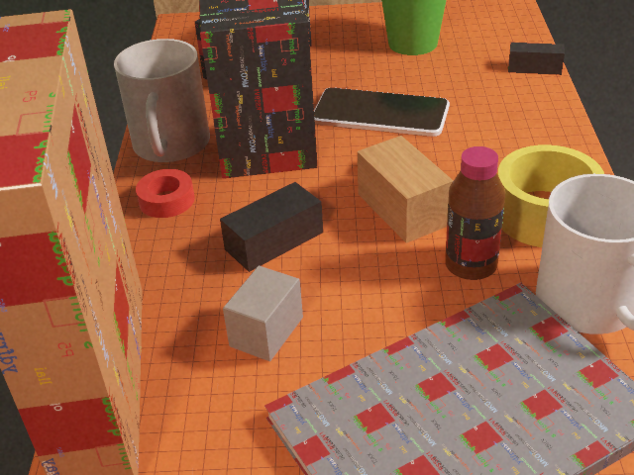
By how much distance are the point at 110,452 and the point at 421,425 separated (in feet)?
0.725

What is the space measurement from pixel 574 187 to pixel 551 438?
0.214 meters

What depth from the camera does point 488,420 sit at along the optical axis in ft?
2.117

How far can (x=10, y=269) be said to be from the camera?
0.492m

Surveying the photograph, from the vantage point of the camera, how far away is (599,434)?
63.0 cm

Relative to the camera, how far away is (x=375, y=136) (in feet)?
3.158

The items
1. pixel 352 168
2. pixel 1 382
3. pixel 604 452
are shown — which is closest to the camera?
pixel 604 452

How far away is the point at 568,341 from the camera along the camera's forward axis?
69.9 cm

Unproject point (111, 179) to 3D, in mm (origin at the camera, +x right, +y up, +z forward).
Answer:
(-162, 46, 696)

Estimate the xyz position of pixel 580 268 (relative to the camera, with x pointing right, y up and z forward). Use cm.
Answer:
(20.4, -2.4, 68.7)

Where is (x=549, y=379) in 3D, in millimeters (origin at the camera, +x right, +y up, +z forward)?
(176, -108, 671)

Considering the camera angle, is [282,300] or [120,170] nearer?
[282,300]

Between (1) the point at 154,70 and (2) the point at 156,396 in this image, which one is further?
(1) the point at 154,70

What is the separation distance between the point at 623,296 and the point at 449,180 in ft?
0.624

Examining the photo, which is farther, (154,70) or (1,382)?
(1,382)

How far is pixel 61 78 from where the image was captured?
54.9cm

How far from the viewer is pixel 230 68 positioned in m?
0.836

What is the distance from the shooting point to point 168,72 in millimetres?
969

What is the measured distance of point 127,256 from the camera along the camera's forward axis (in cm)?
72.7

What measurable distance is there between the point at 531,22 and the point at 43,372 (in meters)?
0.828

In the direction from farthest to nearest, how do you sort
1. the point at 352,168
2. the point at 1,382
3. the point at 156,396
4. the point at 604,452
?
1. the point at 1,382
2. the point at 352,168
3. the point at 156,396
4. the point at 604,452

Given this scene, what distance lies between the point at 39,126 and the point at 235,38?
1.140ft

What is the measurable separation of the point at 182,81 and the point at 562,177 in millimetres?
388
